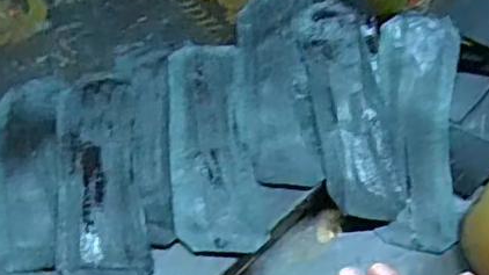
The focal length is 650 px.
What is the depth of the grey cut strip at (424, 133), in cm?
39.8
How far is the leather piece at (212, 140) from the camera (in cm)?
38.1
